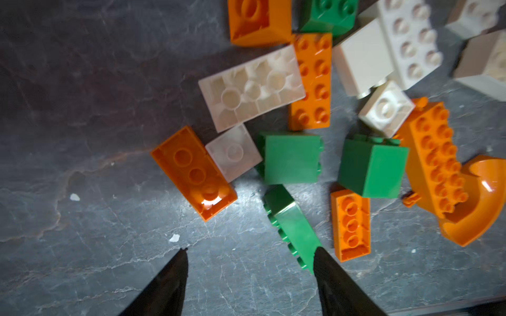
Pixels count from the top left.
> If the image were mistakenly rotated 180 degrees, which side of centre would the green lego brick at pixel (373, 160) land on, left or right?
Left
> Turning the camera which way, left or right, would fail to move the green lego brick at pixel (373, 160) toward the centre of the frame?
Left
